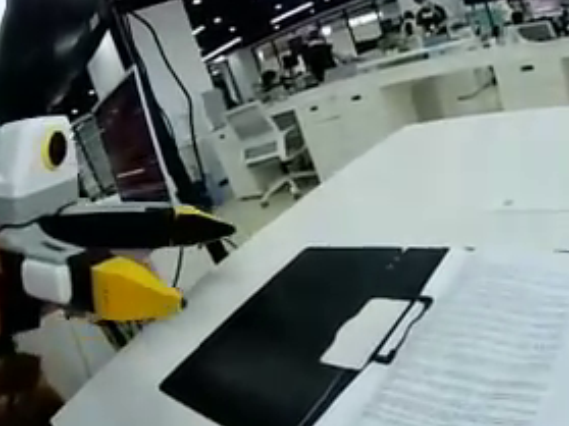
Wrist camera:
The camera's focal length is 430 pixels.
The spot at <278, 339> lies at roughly 0.483 metres from the camera.
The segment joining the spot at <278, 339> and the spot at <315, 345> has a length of 0.057 metres.
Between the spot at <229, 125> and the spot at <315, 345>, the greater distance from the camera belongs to the spot at <229, 125>.
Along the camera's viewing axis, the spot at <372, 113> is 2.735 metres out.
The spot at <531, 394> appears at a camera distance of 0.249 metres.
